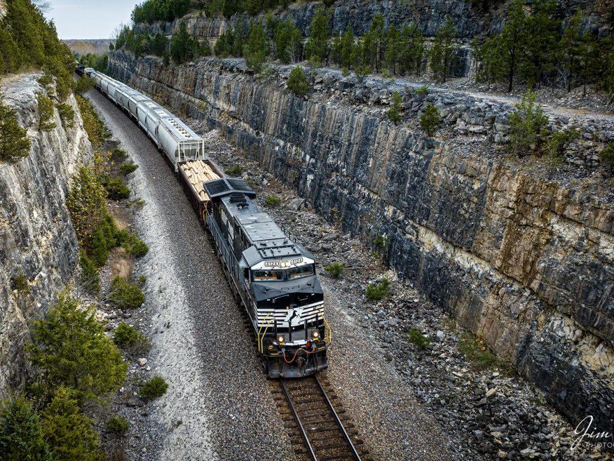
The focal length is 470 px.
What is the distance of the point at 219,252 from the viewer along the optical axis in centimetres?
2262

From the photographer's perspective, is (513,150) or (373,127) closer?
(513,150)

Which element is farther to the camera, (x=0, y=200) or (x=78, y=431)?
(x=0, y=200)

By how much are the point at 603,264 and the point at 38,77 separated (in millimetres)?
30410

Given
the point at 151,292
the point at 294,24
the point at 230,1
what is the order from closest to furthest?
the point at 151,292
the point at 294,24
the point at 230,1

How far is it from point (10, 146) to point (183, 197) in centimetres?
1564

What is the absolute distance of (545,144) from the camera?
16.4 meters

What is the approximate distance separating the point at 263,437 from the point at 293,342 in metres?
3.10

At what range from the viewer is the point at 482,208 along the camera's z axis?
17.8 metres

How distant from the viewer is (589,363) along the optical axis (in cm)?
1379

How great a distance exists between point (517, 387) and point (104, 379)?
1265cm

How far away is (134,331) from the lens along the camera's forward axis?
58.2ft

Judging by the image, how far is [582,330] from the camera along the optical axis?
46.5 ft

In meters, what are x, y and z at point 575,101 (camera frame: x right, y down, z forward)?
(10.72, -5.16, 19.60)

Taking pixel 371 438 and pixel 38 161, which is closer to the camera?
pixel 371 438

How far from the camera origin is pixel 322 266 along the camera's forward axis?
934 inches

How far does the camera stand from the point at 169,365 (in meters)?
16.6

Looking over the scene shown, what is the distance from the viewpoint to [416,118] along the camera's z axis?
22.9m

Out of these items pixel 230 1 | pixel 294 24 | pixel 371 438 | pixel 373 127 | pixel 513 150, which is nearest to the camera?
pixel 371 438

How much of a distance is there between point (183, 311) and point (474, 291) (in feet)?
37.7

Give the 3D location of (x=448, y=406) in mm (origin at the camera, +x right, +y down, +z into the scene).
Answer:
(4471, 5603, 15323)

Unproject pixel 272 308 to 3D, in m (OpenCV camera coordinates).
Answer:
(-1.14, 2.53, 15.25)

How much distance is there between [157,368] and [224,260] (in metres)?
6.15
